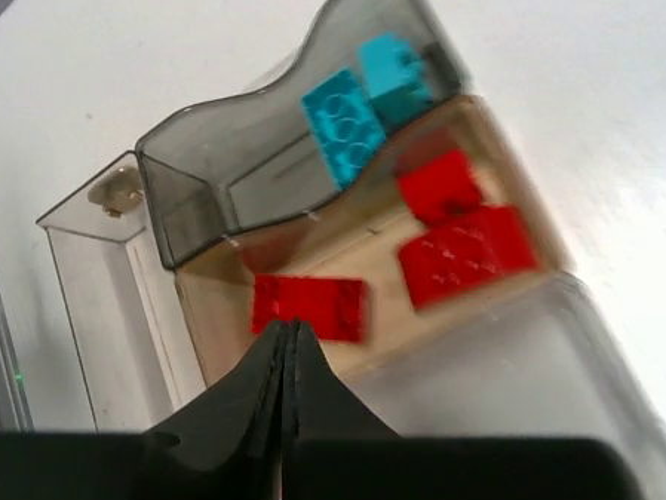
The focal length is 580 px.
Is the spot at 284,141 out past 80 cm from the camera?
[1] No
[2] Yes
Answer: 1
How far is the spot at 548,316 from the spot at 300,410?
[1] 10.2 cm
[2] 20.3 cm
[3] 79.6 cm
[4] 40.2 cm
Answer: 2
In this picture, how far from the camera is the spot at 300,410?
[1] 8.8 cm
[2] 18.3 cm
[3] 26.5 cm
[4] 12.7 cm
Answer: 1
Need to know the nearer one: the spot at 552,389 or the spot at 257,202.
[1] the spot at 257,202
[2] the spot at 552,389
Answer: 2
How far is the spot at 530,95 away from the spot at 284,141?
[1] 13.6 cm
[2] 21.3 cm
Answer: 1
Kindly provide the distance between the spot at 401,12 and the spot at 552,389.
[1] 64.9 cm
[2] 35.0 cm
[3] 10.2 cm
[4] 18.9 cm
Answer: 4
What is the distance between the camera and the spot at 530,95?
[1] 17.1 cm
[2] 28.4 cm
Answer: 2
